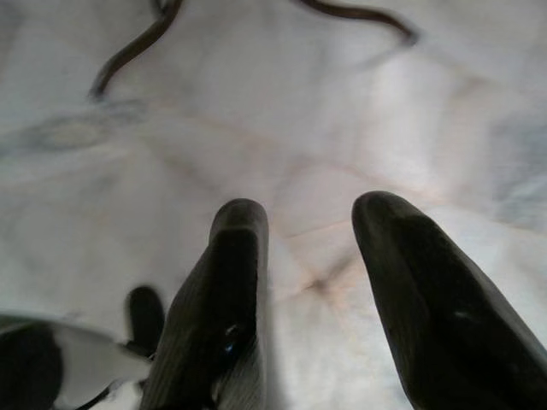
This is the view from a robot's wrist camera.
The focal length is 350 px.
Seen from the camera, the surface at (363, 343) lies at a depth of 59.9 centimetres.
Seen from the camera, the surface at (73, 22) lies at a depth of 80.3 centimetres.
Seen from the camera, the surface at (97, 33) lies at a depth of 79.0 centimetres.
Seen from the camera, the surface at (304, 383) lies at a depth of 60.1 centimetres.
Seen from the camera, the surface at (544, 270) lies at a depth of 59.3 centimetres.
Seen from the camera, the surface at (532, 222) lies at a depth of 60.5 centimetres.
